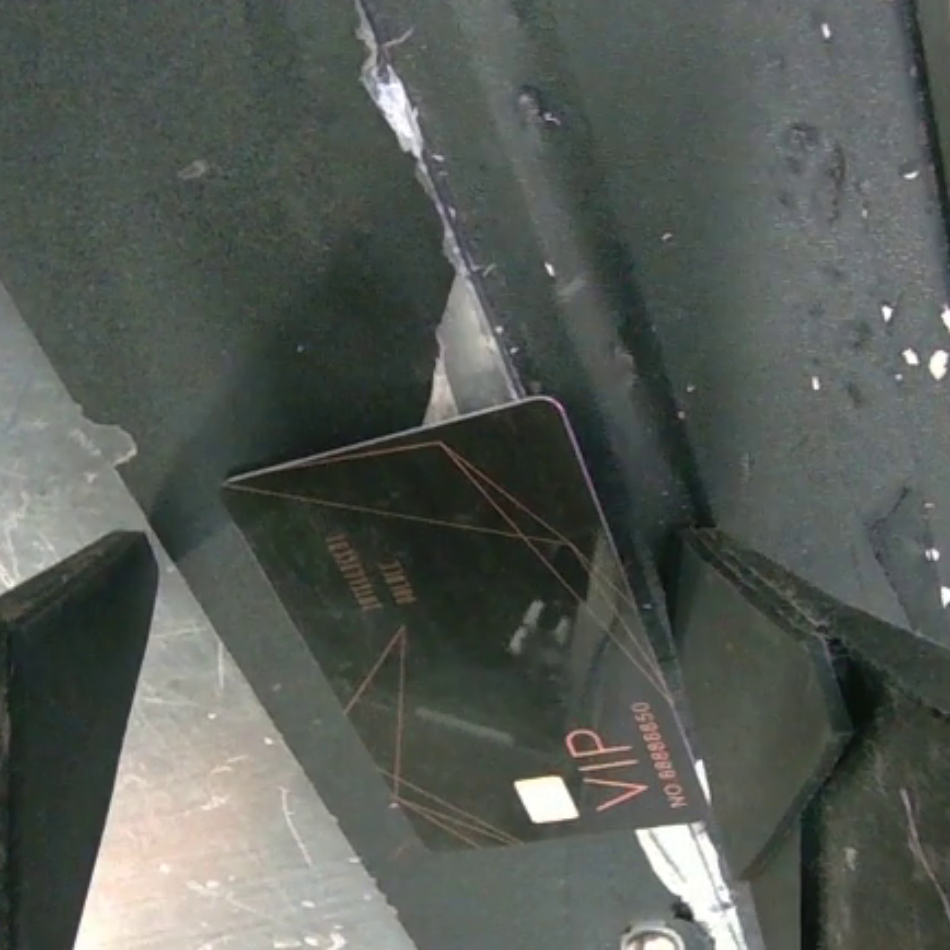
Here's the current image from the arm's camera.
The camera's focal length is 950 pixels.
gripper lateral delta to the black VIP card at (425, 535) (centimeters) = right 0.2
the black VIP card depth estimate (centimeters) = 14.2
